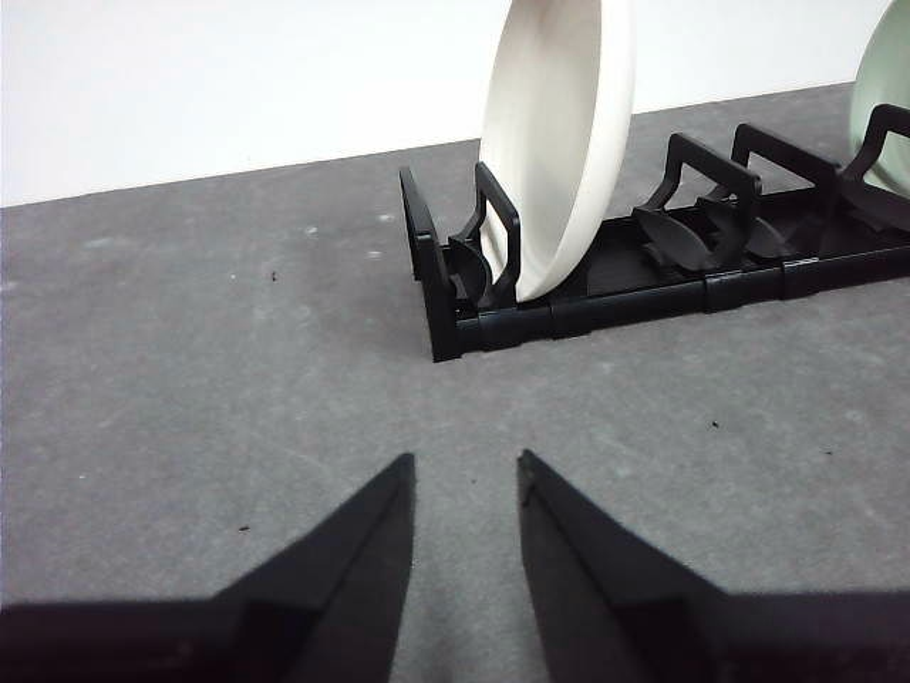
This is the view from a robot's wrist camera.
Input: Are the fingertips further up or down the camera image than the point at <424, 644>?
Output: up
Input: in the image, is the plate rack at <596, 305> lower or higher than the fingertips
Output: higher
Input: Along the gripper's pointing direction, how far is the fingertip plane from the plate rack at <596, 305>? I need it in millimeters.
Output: 239 mm
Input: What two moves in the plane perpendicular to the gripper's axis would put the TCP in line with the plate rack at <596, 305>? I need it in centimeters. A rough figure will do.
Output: right: 7 cm; down: 4 cm
